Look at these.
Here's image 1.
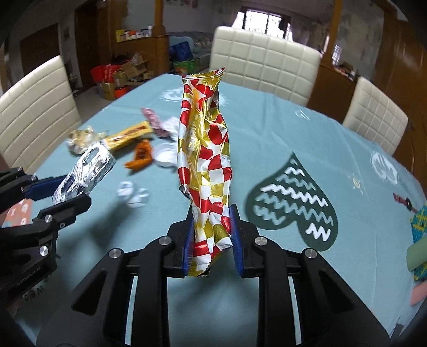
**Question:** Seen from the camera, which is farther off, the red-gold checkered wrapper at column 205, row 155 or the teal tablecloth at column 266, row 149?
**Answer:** teal tablecloth

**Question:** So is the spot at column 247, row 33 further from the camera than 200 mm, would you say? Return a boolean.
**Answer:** true

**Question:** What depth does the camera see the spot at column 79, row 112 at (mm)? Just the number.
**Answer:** 1780

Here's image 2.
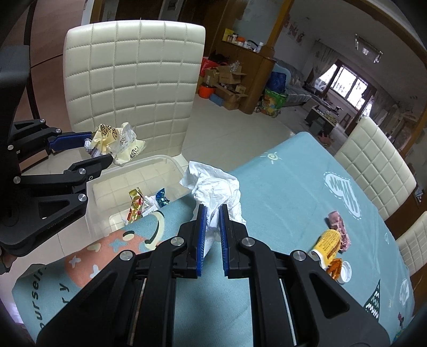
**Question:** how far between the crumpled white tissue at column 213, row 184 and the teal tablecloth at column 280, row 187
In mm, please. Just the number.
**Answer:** 174

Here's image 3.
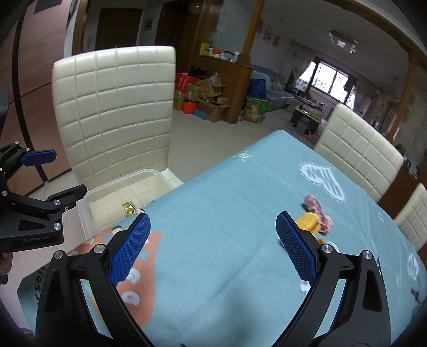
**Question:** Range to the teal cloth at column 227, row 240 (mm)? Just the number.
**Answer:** 205

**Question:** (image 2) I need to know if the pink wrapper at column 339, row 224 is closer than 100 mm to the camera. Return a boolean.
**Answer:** false

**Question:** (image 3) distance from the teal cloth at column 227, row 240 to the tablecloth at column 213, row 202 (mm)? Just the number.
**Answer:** 64

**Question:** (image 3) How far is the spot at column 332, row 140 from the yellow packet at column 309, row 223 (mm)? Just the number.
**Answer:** 472

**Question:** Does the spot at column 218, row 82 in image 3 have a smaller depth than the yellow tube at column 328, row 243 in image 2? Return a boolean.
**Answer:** false

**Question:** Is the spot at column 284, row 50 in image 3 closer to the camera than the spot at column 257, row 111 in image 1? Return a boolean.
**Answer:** false

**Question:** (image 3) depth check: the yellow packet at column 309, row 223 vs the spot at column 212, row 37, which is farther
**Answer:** spot at column 212, row 37

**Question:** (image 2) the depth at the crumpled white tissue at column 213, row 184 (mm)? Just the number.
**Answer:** 140

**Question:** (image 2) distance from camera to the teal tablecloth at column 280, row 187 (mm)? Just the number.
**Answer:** 268

